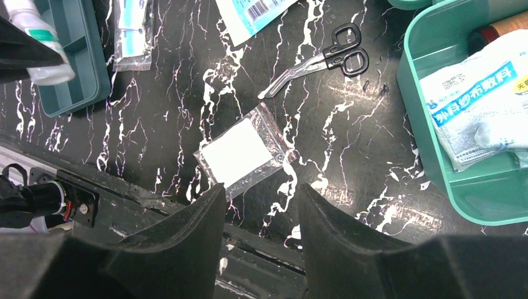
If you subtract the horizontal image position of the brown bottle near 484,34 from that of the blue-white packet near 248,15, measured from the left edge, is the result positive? no
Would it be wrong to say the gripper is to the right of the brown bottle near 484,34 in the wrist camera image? yes
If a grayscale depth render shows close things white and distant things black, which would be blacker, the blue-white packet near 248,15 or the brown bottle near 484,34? the blue-white packet
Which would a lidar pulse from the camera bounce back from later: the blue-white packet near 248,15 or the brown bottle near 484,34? the blue-white packet
